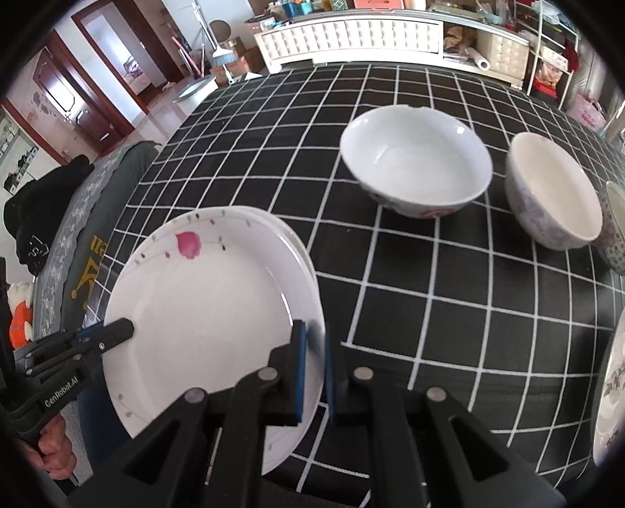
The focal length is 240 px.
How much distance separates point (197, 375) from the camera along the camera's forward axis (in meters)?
0.150

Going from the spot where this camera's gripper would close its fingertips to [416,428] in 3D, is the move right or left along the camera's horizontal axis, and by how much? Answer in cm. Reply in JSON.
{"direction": "right", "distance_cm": 3.4}

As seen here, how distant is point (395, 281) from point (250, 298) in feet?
0.346

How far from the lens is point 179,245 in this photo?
17.3 centimetres

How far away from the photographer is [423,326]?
15.3 centimetres

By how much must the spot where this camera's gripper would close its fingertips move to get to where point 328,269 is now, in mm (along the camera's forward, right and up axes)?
(58, 11, 33)

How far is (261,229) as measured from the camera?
146 mm

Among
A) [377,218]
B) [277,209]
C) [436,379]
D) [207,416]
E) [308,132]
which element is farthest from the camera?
[308,132]

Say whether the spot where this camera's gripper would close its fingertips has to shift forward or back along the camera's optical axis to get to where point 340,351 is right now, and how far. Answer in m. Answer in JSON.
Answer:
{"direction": "back", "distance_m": 0.037}

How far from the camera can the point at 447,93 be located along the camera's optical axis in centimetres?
24.2

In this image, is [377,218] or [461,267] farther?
[377,218]

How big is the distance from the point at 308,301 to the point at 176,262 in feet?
0.410

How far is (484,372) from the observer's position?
0.417ft

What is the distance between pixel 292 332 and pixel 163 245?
0.139 metres

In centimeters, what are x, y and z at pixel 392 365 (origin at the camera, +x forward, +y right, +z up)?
(14.8, 5.5, -6.9)

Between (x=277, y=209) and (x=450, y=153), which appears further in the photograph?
(x=277, y=209)

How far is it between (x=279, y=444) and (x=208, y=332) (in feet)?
0.314

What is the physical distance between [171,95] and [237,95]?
282.1 centimetres

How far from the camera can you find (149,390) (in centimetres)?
14.0

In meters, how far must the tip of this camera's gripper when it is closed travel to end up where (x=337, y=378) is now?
0.053

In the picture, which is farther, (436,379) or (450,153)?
(450,153)

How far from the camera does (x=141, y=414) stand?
12.2cm

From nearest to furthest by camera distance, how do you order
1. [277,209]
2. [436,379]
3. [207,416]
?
1. [207,416]
2. [436,379]
3. [277,209]

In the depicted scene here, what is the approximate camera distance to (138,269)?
0.535 ft

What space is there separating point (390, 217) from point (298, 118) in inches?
7.72

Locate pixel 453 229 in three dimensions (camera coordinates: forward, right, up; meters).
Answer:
(0.173, 0.118, 0.030)

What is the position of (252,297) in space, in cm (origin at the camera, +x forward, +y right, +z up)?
(15.6, -4.1, -2.2)
